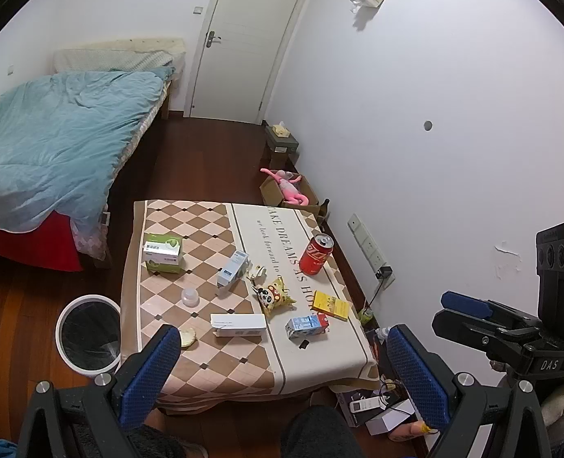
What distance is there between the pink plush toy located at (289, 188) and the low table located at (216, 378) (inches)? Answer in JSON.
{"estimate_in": 49}
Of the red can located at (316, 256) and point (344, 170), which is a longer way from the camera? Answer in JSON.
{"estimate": "point (344, 170)"}
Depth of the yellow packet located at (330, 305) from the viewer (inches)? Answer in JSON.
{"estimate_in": 25}
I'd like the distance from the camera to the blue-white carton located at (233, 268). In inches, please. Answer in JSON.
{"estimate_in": 23}
